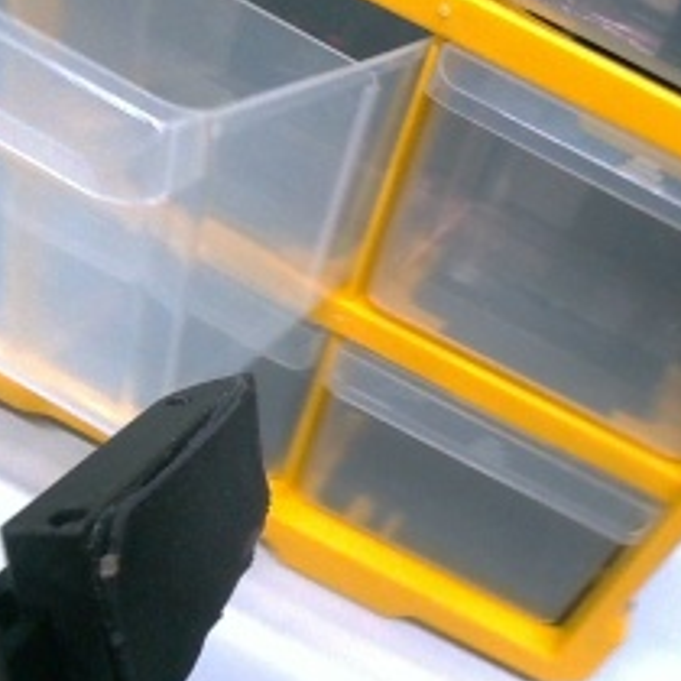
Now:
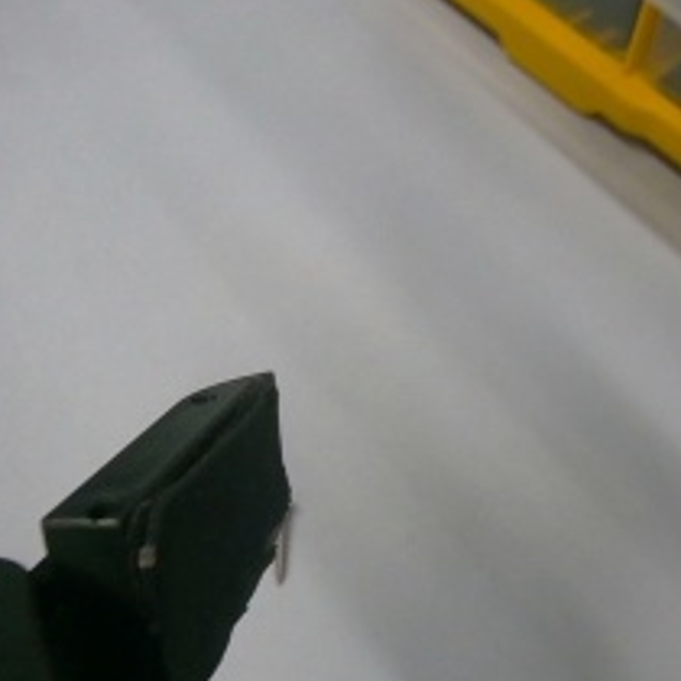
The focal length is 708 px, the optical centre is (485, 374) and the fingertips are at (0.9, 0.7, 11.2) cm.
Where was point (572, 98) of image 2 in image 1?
out of view
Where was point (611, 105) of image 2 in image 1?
[3, 387]
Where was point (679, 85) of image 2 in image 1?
[80, 362]
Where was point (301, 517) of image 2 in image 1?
out of view
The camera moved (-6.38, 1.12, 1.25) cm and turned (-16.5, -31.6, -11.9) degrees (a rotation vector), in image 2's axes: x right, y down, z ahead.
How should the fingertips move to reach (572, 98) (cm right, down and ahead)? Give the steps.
In image 1: out of view, so can't triangulate
Depth ≈ 31.7 cm
Right of the camera = (x - centre x) × depth / focal length = (572 - 485) × 31.7 / 708 = 3.9 cm
Down from the camera = (y - centre y) × depth / focal length = (98 - 374) × 31.7 / 708 = -12.4 cm
Offset = (right, down, depth) - fingertips = (3.9, -12.4, 31.7) - (0.9, 0.7, 11.2) = (3.0, -13.1, 20.5) cm
Would the fingertips close on that exact spot? no
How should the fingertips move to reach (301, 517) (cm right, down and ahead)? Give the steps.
In image 1: out of view, so can't triangulate
Depth ≈ 22.5 cm
Right of the camera = (x - centre x) × depth / focal length = (301 - 485) × 22.5 / 708 = -5.8 cm
Down from the camera = (y - centre y) × depth / focal length = (517 - 374) × 22.5 / 708 = 4.5 cm
Offset = (right, down, depth) - fingertips = (-5.8, 4.5, 22.5) - (0.9, 0.7, 11.2) = (-6.7, 3.8, 11.3) cm
Would the fingertips close on that exact spot? no
